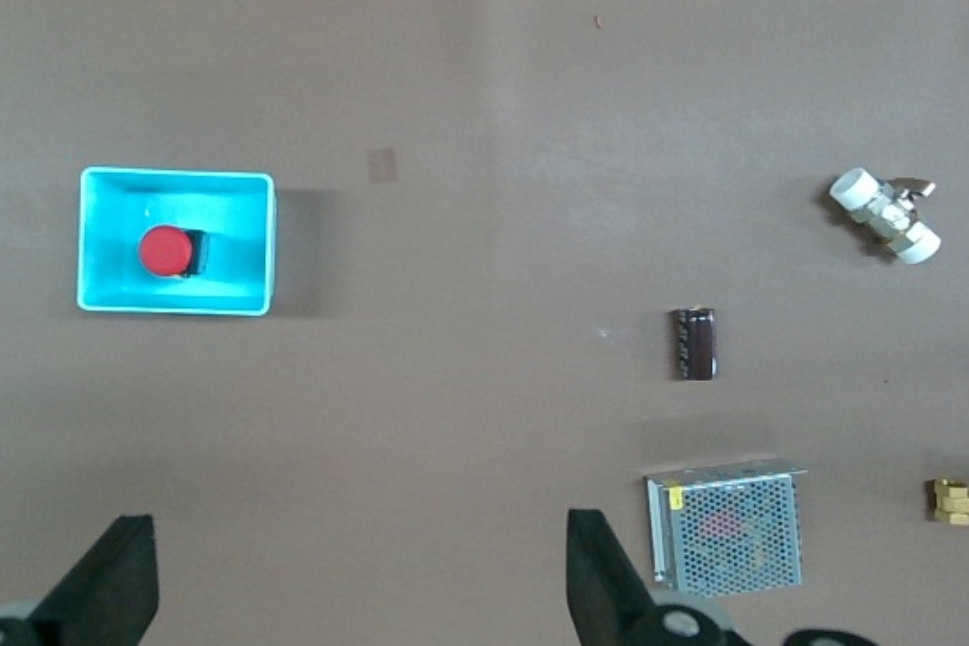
In the gripper's forward direction, the gap from the tips to the red button at (164,250) measures 36.5 cm.
Horizontally, the red button at (164,250) is offset from the gripper to the left.
